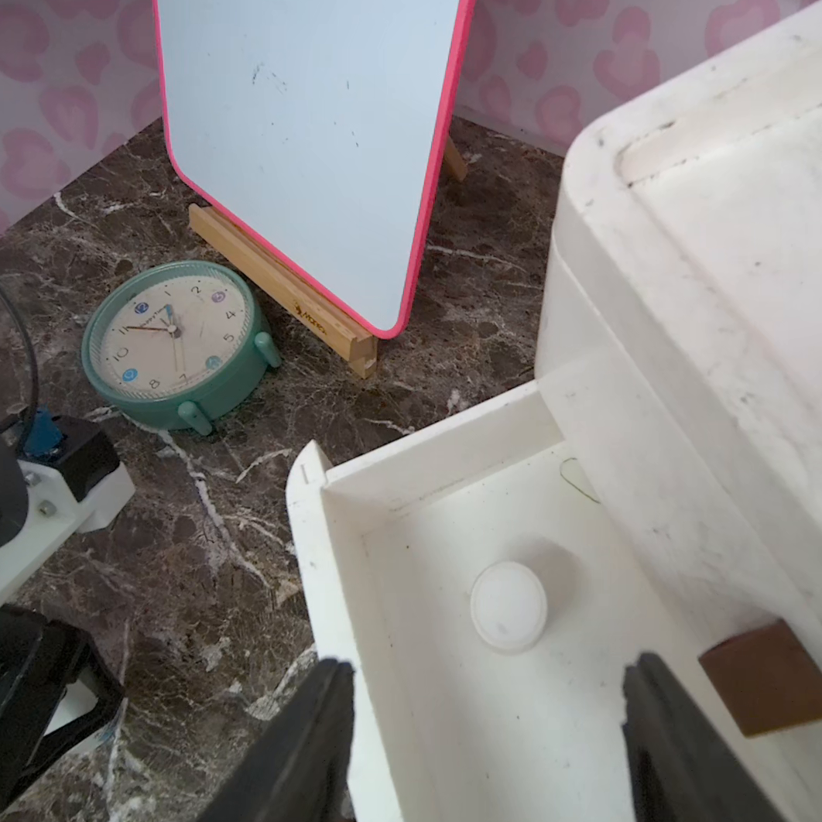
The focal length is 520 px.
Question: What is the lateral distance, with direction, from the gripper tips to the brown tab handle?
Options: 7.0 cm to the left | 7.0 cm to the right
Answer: 7.0 cm to the right

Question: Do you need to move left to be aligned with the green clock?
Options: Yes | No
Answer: Yes

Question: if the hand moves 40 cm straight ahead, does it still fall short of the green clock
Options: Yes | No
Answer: No

